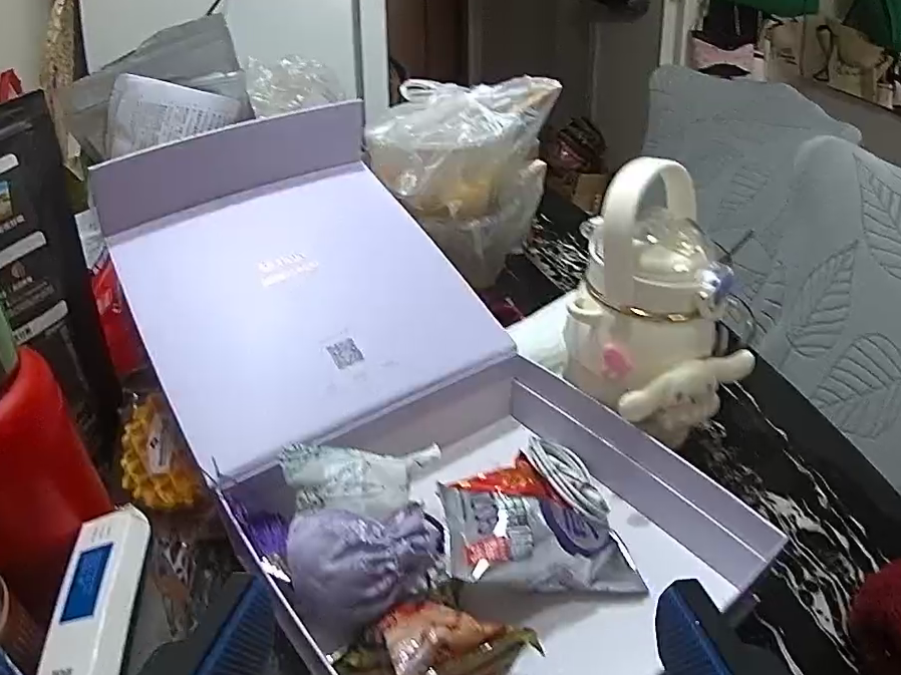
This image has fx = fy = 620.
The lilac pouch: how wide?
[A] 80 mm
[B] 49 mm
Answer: [B] 49 mm
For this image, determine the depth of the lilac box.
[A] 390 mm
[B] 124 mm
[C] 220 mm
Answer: [A] 390 mm
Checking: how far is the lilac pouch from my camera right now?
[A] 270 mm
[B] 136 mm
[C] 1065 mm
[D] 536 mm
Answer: [A] 270 mm
